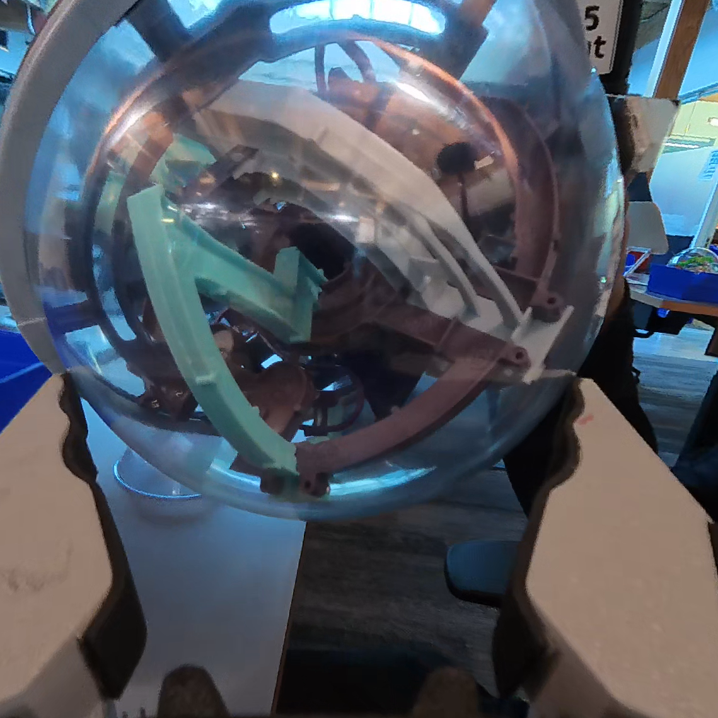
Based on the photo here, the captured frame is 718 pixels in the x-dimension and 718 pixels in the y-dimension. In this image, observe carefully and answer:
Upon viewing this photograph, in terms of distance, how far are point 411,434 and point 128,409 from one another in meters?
0.07

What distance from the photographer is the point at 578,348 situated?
0.398 ft

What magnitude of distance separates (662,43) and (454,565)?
15.356ft

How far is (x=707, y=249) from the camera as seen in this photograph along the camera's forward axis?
2040 mm

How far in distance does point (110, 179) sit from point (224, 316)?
0.03m

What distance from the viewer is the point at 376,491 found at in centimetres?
12.4

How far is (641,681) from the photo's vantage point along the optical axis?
0.06 m

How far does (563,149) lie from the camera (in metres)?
0.11

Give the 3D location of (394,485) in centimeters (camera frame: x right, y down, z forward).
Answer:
(0.8, 3.2, 12.4)

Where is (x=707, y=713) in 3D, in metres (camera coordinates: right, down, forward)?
(0.039, 0.041, 0.057)

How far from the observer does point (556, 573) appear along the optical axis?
7.3cm

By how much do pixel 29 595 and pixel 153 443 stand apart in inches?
2.20

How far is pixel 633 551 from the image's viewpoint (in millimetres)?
77

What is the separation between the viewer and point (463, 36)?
0.11 metres

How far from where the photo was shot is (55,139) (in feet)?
0.33

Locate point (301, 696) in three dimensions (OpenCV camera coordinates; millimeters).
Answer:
(-51, 292, 404)
